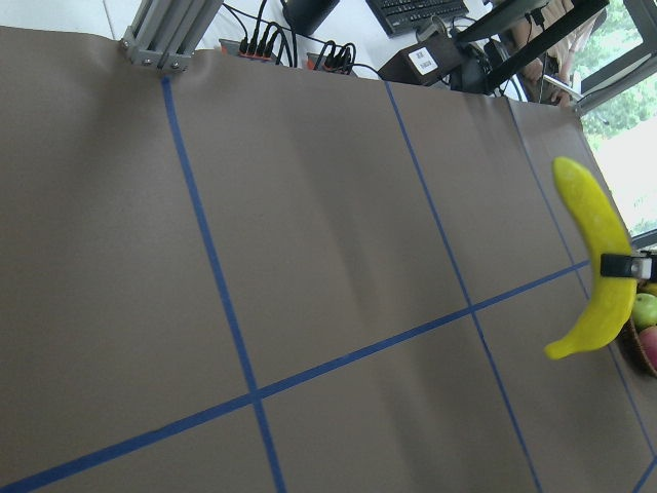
How far into the scene is the surface at (583, 425), counting from the camera? Tell me briefly.
807 mm or so.

Depth estimate for the surface at (65, 390), please. Tell me briefly.
373 mm, roughly.

need distance the surface at (65, 390) to the surface at (583, 425)
Tell me briefly.
Just about 796 mm.

In terms of distance to the camera, which is greater: the surface at (343, 109) or the surface at (158, 316)? Tell me briefly.
The surface at (343, 109).

